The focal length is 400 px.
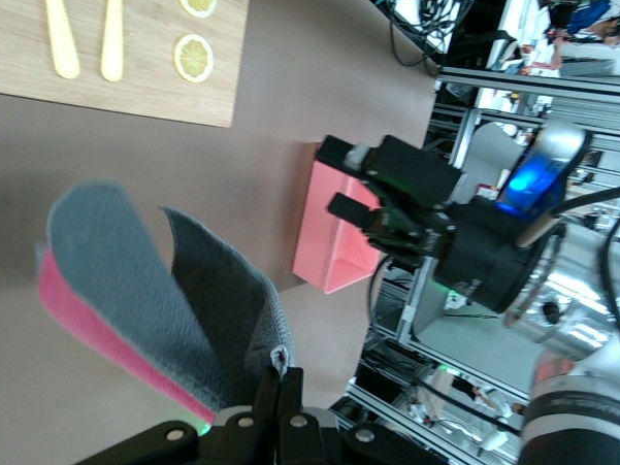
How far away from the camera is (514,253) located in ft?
1.046

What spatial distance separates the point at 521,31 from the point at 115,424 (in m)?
2.334

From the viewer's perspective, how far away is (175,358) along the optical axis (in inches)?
7.16

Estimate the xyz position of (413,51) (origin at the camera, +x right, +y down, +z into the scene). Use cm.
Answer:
(27.7, -48.8, 107.9)

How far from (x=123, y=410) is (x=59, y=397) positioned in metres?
0.124

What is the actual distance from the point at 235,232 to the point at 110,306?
53.2 cm

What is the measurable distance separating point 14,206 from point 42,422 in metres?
0.302

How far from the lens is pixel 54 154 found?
43.8 cm

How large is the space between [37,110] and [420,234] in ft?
1.332

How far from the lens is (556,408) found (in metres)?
0.307

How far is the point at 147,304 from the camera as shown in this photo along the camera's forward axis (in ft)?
0.649

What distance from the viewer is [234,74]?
1.969 ft

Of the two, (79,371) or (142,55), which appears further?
(79,371)

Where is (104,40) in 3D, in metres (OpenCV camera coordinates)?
(-0.224, -0.209, 0.434)

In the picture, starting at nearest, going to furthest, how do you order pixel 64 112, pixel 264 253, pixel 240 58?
1. pixel 64 112
2. pixel 240 58
3. pixel 264 253

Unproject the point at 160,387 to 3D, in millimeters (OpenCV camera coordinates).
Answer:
(-69, 72, 183)

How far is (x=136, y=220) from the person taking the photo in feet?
0.770

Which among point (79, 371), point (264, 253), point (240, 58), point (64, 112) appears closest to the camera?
point (64, 112)

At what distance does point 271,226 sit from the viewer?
2.640 feet

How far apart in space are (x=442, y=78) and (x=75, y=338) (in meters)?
1.214

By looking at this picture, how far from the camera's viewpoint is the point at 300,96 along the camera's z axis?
0.753 metres

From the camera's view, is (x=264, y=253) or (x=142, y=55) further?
(x=264, y=253)
